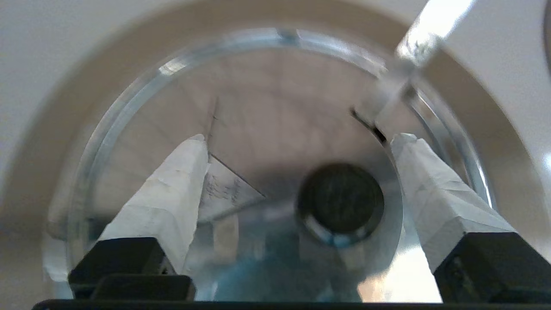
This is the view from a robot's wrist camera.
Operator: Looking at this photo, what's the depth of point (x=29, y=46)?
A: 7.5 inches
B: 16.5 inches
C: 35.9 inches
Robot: A
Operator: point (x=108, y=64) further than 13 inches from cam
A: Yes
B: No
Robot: B
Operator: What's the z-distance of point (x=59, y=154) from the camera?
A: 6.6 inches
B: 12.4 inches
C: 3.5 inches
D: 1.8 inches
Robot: A
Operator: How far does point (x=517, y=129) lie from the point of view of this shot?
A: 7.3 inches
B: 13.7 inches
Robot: A
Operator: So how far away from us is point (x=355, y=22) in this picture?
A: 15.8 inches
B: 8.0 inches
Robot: B
